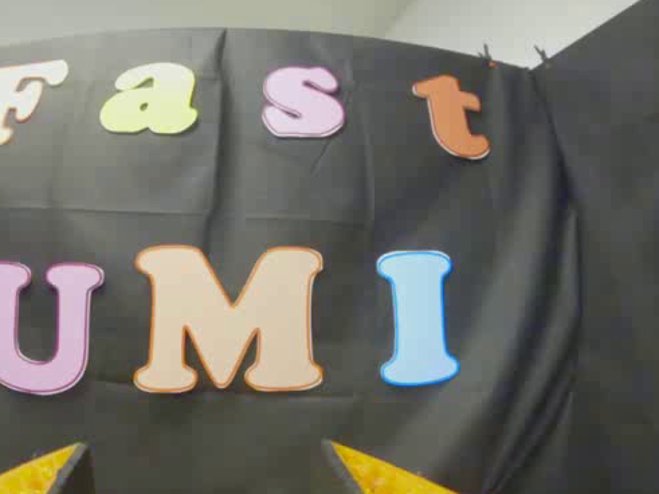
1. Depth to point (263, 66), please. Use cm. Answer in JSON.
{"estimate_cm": 100.8}
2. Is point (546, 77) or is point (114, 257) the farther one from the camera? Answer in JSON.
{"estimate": "point (546, 77)"}
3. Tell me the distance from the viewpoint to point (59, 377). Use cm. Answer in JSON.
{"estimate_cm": 67.6}
